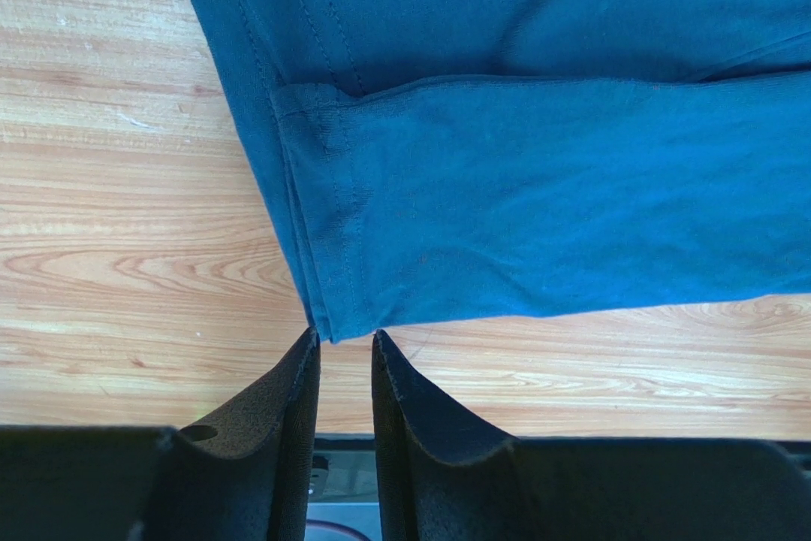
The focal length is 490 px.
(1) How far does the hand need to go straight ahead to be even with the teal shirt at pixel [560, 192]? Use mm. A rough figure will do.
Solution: 50
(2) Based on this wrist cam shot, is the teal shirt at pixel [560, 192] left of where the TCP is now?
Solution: Nope
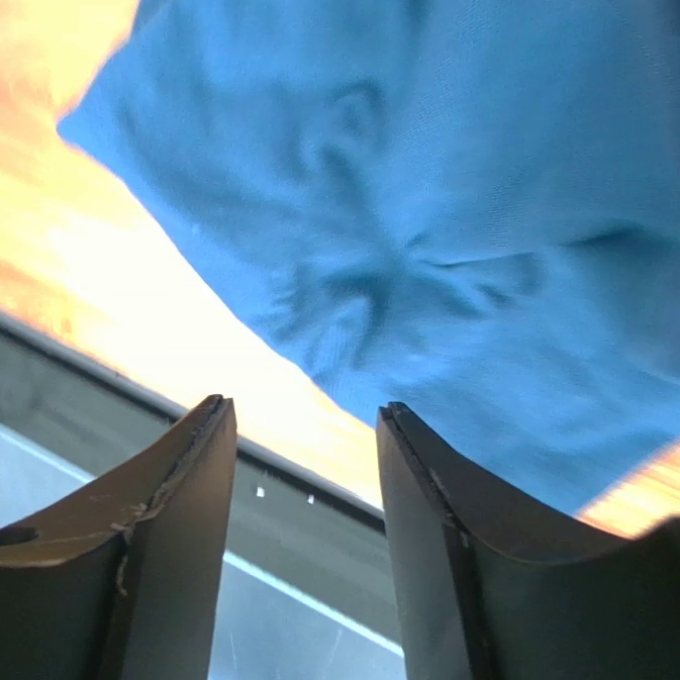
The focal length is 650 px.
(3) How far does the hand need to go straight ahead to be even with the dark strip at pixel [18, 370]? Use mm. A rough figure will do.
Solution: 188
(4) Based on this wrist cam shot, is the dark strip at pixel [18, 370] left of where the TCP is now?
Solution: Yep
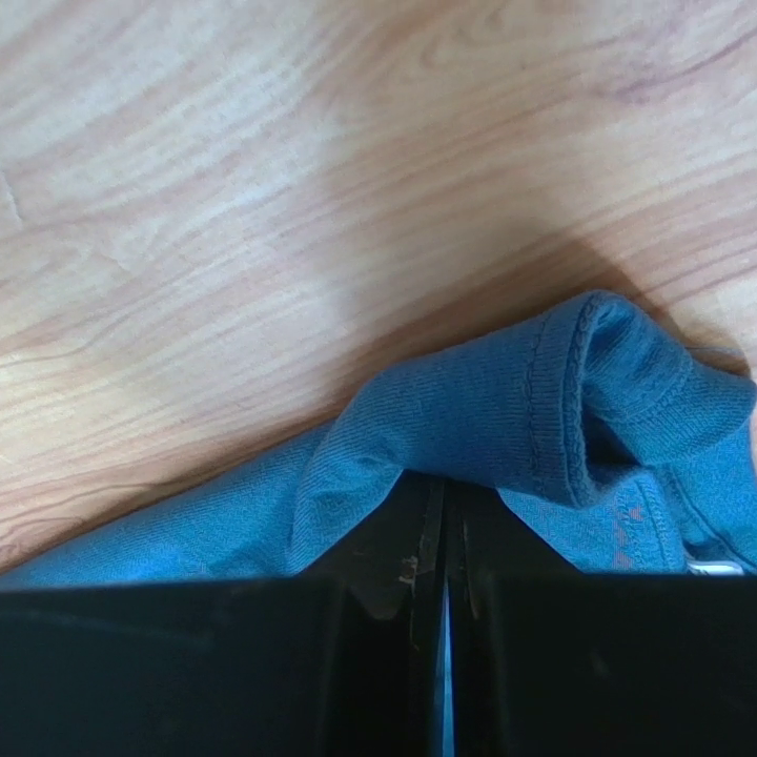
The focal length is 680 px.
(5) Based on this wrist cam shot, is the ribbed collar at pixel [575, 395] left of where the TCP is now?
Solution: Nope
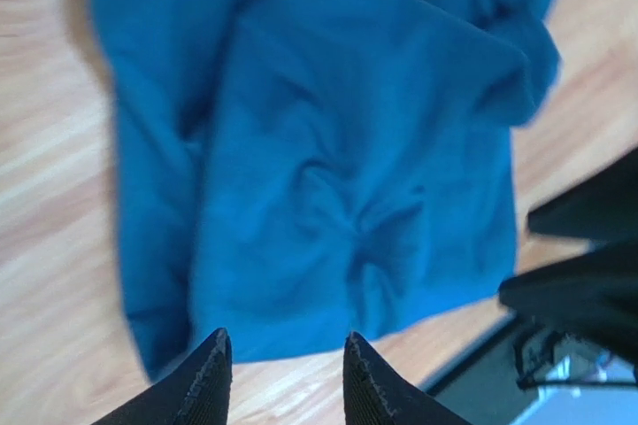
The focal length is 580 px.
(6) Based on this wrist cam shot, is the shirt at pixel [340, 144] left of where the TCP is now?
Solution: Nope
